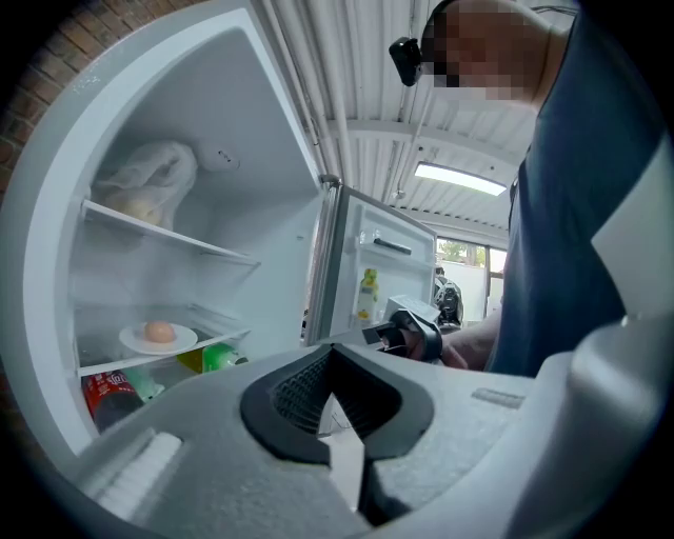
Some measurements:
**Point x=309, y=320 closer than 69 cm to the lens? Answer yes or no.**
Yes

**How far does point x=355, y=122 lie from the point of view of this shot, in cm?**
Its depth is about 133 cm.

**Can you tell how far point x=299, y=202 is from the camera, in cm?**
45 cm from the camera.

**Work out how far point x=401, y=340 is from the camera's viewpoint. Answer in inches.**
It's 6 in away.

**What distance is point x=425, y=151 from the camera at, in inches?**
Roughly 61 in.

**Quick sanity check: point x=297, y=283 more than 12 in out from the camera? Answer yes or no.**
Yes

